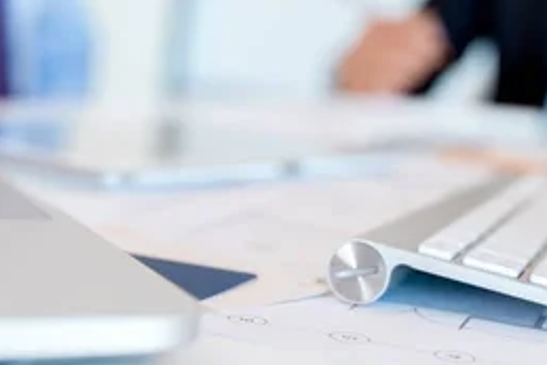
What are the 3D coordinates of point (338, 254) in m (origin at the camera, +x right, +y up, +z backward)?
(0.02, -0.03, -0.44)

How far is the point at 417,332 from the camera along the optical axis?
41 cm

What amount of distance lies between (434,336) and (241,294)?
0.26 ft

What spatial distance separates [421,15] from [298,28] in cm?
340

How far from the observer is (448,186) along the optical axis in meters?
0.81

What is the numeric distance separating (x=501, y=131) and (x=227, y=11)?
12.3 ft

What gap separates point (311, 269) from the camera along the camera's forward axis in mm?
497

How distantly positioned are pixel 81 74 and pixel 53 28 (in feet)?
0.28

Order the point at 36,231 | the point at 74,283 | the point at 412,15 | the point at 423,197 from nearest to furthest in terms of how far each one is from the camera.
the point at 74,283 < the point at 36,231 < the point at 423,197 < the point at 412,15

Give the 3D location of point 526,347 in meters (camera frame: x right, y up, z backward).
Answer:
(0.09, -0.06, -0.40)

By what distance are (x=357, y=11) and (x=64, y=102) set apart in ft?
12.5

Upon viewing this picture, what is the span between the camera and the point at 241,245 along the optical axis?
54 cm

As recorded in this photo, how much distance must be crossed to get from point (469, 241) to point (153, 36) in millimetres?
4626

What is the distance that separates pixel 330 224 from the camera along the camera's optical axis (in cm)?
62

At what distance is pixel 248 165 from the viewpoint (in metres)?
0.78

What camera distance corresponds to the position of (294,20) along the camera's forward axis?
5084mm

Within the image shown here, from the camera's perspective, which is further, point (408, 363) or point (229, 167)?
point (229, 167)

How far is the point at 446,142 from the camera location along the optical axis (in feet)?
3.71

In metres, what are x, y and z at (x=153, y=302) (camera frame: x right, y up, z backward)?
(-0.03, -0.03, -0.33)

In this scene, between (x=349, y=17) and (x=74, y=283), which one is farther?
(x=349, y=17)

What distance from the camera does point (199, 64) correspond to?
16.9 feet

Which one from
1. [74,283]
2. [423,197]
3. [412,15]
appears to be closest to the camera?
[74,283]

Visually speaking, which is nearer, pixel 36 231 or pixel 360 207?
pixel 36 231
